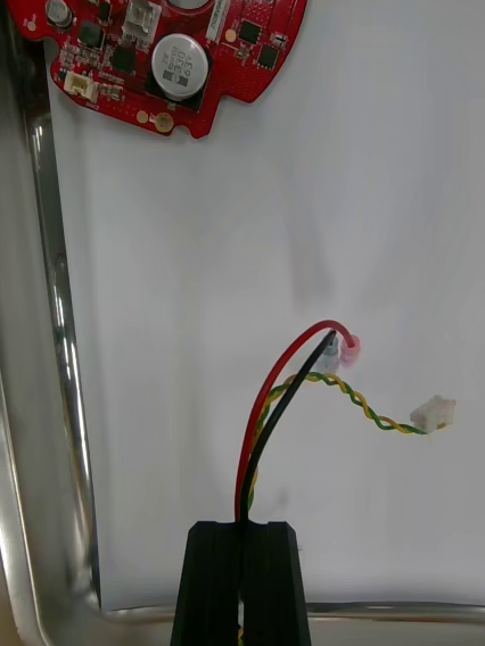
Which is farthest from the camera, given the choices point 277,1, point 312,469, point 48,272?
point 312,469

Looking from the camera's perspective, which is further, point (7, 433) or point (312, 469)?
point (312, 469)

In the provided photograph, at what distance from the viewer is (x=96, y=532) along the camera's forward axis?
194mm

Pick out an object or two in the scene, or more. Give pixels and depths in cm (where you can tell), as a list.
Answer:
- shiny metal tray [15,488]: 16.0 cm
- round red circuit board [174,33]

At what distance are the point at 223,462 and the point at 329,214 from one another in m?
0.11

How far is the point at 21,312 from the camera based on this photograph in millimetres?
154

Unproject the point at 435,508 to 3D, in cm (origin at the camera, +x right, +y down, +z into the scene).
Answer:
(8.2, 7.9, 18.9)

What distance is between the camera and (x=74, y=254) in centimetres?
16.1

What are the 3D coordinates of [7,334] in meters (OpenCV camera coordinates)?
(-0.079, 0.004, 0.151)

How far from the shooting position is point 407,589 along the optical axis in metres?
0.20

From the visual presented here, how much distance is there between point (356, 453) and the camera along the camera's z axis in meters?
0.18

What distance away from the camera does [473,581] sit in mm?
199

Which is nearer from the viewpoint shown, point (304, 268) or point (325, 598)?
point (304, 268)

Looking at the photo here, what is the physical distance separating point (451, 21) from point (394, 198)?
56 mm

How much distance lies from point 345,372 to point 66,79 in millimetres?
136

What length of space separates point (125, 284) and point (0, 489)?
85 mm

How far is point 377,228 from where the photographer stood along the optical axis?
15.7 centimetres

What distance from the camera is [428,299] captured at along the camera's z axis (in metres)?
0.16
